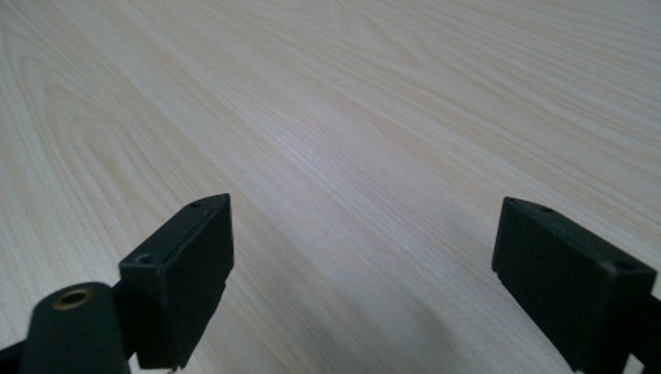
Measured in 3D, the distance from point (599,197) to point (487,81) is 8.5 cm.
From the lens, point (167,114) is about 18.5 cm away.
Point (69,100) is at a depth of 19.3 cm.
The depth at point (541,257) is 7.8 cm.
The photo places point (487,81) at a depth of 19.5 cm.
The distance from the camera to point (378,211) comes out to 15.0 cm.
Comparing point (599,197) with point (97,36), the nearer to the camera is point (599,197).
